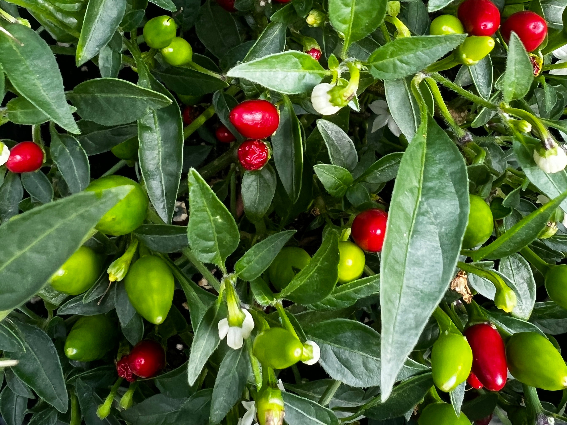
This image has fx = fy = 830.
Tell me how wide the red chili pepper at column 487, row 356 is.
1.0 centimetres
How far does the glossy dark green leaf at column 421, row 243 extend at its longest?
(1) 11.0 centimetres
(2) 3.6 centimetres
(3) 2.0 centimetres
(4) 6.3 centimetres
4
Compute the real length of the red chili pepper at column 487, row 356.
2.2 centimetres
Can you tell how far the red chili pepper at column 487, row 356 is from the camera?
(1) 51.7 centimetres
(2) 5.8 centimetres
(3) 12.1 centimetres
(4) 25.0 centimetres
4
